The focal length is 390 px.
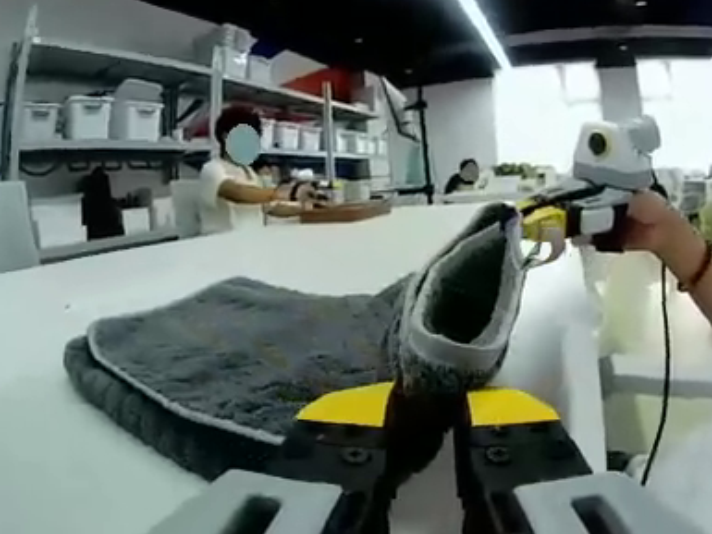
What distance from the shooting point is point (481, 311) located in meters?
0.12

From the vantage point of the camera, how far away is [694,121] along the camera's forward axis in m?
3.75

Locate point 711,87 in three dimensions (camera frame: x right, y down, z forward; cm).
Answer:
(518.3, -250.8, 349.2)

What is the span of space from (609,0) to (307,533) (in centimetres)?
502.3

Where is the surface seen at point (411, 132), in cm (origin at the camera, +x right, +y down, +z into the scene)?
(32.7, -81.9, 226.0)

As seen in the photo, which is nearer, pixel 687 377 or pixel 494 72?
pixel 687 377

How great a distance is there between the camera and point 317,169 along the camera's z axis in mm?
4129

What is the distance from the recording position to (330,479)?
0.07 metres

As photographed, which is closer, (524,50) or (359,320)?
(359,320)

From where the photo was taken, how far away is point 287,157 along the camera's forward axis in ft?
11.92

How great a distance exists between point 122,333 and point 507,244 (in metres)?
0.30

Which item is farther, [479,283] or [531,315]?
[531,315]

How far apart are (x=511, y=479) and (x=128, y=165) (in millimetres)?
3340

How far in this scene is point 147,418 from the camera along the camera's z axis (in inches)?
7.23

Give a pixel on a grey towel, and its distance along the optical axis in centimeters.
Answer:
(241, 353), 25.9 centimeters

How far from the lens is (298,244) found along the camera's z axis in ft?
3.09

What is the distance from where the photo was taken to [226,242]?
1071mm

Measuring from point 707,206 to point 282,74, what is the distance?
507.6 centimetres
